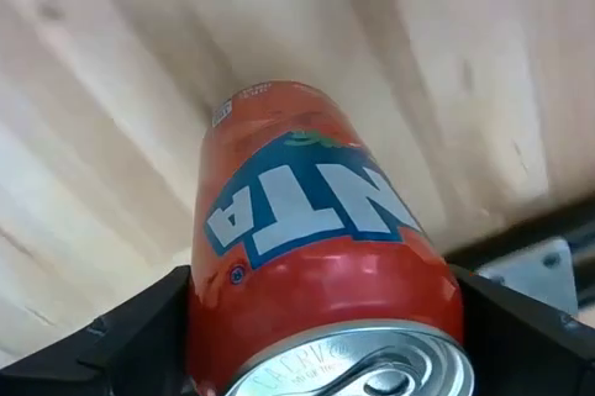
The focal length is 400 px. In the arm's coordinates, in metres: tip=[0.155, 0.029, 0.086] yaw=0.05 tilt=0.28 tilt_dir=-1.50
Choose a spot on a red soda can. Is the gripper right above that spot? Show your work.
Red soda can: pixel (328, 363)
Spot straight below the gripper: (326, 289)
Offset right in the image ≈ -0.003 m
Offset up in the image ≈ 0.015 m (measured parallel to the ground, though from here the point appears below the landing spot)
Image right, in the arm's axes = (cos(yaw), sin(yaw)) = (cos(0.05), sin(0.05)) = (0.999, 0.050)
Image up, in the arm's axes = (-sin(yaw), cos(yaw)) = (-0.050, 0.999)
Move = offset right · image right + offset up · image up = -0.003 · (0.999, 0.050) + 0.015 · (-0.050, 0.999) = (-0.004, 0.015) m
Goal = tip + move = (0.155, 0.029) + (-0.004, 0.015) = (0.151, 0.044) m
Distance to move = √((-0.004)² + 0.015²) = 0.016 m
Lined up (within 0.02 m)? 0.016 < 0.02, so yes
